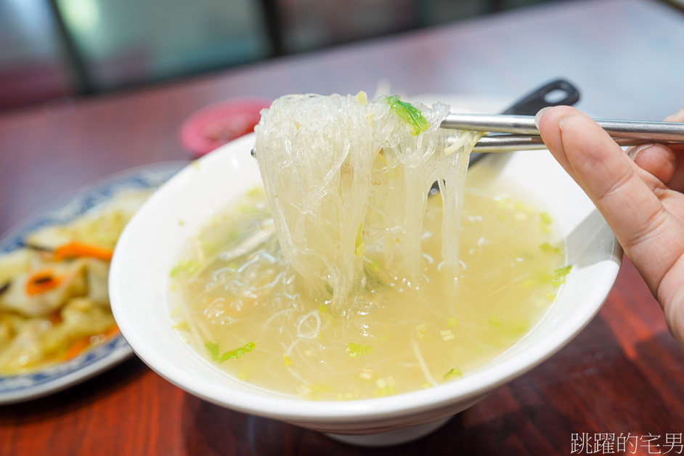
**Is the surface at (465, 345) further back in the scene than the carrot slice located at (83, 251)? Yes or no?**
No.

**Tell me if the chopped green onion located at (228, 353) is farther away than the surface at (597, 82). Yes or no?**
No.

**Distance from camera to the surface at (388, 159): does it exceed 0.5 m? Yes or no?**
No.

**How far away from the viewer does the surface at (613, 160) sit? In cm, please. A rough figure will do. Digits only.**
22

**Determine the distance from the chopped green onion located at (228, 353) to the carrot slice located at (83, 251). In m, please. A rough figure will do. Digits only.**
0.15

